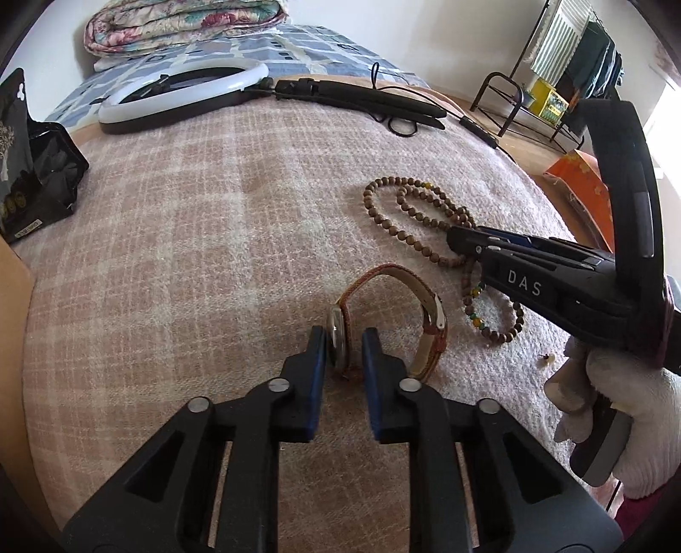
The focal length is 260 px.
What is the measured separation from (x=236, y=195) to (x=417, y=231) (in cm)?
12.7

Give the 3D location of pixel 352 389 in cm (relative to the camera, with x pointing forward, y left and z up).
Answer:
(11.4, -0.5, -5.7)

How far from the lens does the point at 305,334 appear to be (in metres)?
0.125

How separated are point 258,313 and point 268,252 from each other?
0.121 ft

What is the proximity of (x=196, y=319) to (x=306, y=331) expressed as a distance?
57mm

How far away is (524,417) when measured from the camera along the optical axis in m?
0.117

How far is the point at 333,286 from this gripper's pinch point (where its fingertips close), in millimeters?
28

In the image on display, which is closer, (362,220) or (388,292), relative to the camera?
(388,292)

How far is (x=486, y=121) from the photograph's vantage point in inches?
53.66

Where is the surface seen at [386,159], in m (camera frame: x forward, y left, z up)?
(0.219, -0.040, 0.097)

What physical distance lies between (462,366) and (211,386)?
0.131m

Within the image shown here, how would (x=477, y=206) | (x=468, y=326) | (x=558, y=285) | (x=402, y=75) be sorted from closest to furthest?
(x=558, y=285) < (x=468, y=326) < (x=477, y=206) < (x=402, y=75)

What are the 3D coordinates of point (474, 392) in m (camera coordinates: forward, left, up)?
(0.123, -0.075, -0.070)

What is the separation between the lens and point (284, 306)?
0.130 meters

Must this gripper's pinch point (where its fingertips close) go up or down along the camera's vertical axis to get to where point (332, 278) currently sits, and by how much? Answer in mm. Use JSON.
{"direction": "up", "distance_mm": 29}

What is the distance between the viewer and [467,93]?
4.961 feet

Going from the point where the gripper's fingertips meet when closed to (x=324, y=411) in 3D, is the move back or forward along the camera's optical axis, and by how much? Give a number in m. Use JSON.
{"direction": "back", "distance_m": 0.024}

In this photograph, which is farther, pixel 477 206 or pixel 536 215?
pixel 536 215

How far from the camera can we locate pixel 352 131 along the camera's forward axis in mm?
236

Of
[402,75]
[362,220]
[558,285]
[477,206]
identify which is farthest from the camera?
[402,75]

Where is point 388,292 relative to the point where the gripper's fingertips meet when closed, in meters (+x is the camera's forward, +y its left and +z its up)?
(0.015, -0.026, 0.021)

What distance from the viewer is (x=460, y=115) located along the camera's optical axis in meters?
0.370

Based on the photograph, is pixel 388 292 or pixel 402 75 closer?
pixel 388 292

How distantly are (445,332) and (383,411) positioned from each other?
0.211 ft

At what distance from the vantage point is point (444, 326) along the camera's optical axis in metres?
0.120

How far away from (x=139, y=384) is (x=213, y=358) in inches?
1.76

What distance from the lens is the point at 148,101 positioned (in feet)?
0.564
